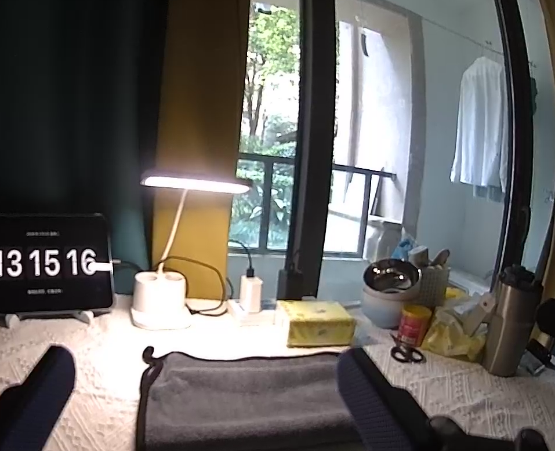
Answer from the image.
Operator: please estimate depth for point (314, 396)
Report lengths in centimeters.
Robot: It's roughly 39.6 centimeters from the lens.
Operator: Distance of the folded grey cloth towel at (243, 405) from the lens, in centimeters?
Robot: Roughly 36.6 centimeters.
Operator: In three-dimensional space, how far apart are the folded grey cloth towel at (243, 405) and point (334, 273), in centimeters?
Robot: It's about 207.8 centimeters.
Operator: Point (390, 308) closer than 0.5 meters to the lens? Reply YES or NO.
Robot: NO
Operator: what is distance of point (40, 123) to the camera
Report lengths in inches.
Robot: It's 20.2 inches away.
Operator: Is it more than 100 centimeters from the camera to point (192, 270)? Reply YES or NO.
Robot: NO
